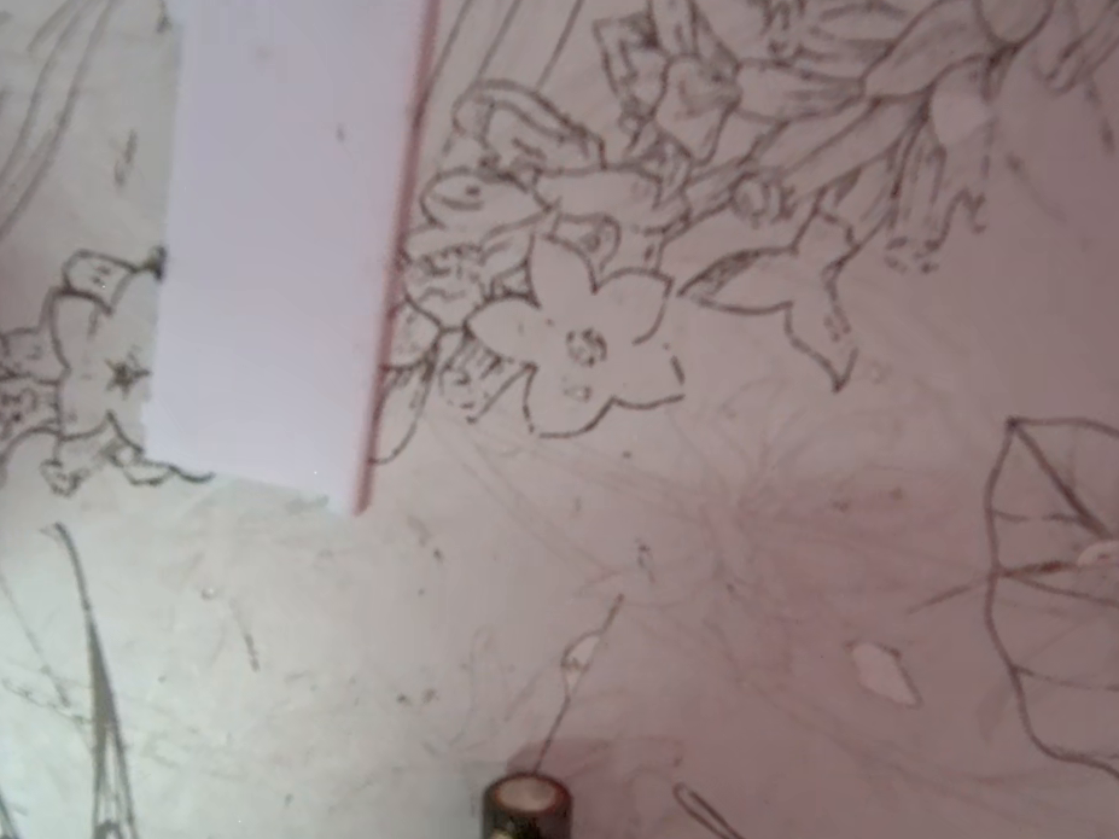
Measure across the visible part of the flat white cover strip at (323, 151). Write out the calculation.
Real size ≈ 2.6 cm
Edges: (174, 131), (410, 164)
Apparent size = √((410 - 174)² + (164 - 131)²) = 238 px
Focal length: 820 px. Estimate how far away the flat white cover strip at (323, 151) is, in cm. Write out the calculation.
Distance = focal length · real size / apparent size = 820 · 2.6 / 238 = 9.0 cm
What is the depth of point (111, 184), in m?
0.089
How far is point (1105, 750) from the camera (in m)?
0.091
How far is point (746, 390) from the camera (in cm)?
8.8
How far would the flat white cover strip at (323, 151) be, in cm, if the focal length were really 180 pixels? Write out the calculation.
Distance = focal length · real size / apparent size = 180 · 2.6 / 238 = 2.0 cm
